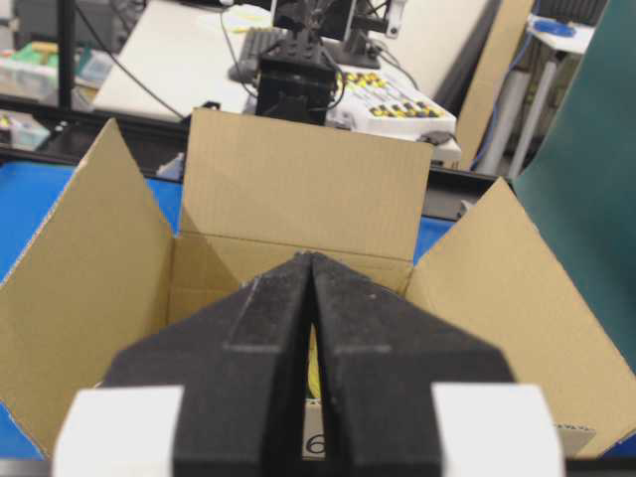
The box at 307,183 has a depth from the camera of 49 cm.
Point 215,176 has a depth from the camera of 48 cm.
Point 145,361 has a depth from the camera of 9 cm.
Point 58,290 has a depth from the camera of 31 cm.
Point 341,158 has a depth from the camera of 48 cm.
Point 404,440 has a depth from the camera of 8 cm.
